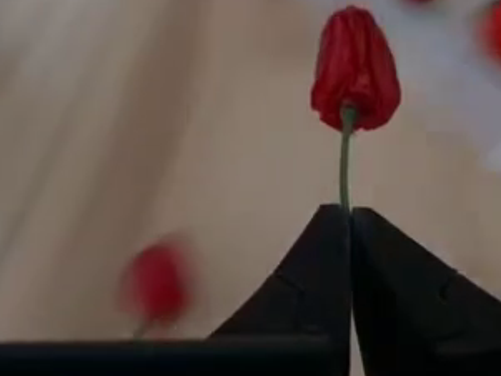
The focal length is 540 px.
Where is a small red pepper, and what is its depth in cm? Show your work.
Pixel: (355, 67)
Edges: (313, 110), (395, 110)
Size in the image = 395 − 313 = 82 px
Physical size ≈ 1.9 cm
Depth = focal length × physical size ÷ size in the image = 540 × 1.9 ÷ 82 = 12.5 cm
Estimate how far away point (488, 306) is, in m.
0.066
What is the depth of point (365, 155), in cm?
23.5
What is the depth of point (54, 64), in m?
0.260
